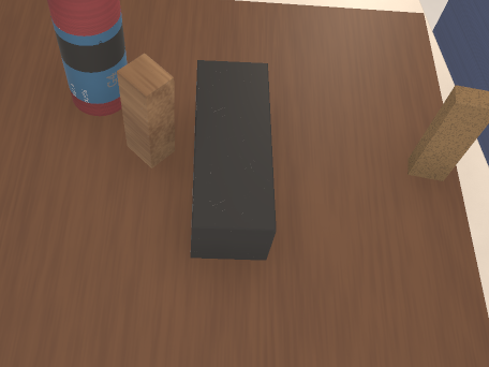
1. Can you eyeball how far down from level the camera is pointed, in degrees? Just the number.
58
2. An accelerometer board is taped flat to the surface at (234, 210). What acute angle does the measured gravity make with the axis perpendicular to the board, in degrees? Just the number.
0
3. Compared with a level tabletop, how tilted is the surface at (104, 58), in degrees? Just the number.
90
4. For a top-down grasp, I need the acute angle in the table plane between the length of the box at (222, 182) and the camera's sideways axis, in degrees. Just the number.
89
